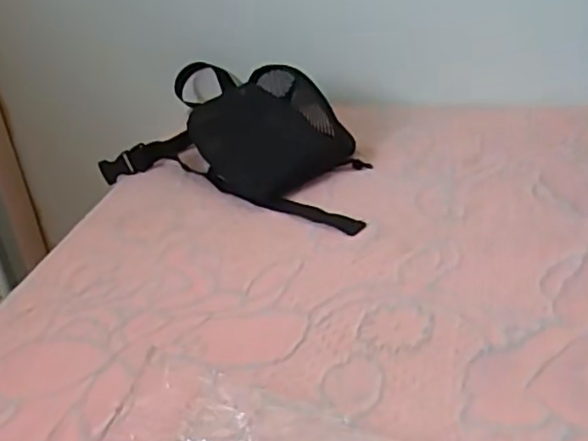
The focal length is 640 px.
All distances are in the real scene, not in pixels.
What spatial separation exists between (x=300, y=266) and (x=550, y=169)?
30.2 cm

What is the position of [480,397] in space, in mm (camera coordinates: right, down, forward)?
(123, 117, 428)

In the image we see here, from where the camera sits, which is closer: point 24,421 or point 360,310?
point 24,421

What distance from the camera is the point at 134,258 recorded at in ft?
1.944

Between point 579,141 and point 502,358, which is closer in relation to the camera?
point 502,358

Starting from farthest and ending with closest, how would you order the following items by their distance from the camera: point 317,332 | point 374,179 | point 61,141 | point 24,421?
point 61,141, point 374,179, point 317,332, point 24,421

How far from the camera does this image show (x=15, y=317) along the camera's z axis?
52.3 centimetres

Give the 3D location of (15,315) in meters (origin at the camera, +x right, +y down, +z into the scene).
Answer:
(-0.236, 0.080, 0.526)

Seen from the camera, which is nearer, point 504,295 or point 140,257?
point 504,295

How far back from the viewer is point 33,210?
3.608ft

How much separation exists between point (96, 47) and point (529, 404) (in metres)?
0.906

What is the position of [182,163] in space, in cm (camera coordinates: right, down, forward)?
(-12.9, -6.6, 72.9)

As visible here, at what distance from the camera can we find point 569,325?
18.74 inches

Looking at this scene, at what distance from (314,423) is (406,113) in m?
0.514

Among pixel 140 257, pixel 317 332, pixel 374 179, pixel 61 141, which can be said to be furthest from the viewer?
pixel 61 141

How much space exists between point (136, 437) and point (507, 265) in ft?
1.088

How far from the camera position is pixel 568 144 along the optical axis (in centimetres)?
72.3

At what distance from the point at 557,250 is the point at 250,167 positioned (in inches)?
12.62

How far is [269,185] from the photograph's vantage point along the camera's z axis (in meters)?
0.681

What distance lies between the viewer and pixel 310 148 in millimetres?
723

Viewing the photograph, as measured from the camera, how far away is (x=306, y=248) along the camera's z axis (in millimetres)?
585

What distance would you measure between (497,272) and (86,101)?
0.803 metres

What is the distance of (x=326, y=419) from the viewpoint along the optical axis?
40.1 centimetres
